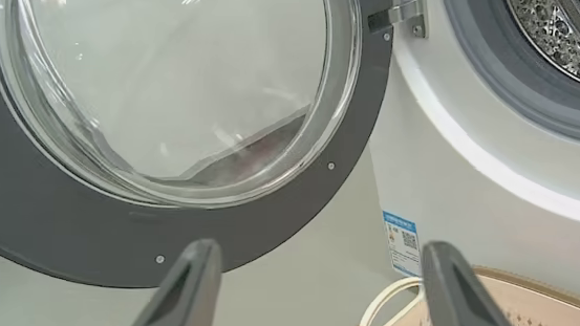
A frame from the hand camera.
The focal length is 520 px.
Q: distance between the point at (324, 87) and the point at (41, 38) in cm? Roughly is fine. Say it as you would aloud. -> Twenty-three centimetres.
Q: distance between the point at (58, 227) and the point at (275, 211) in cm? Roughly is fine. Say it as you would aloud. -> Twenty centimetres.
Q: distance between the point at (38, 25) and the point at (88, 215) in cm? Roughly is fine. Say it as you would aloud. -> Fifteen centimetres.
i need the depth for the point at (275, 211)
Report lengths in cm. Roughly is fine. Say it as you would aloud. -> Fifty-one centimetres.
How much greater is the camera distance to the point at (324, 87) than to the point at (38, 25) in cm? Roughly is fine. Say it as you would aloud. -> Twelve centimetres.
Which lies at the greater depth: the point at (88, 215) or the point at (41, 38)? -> The point at (88, 215).
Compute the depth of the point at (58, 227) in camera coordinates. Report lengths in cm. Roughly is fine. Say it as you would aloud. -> Forty centimetres.
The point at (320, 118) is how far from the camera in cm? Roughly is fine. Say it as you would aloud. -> Forty-five centimetres.
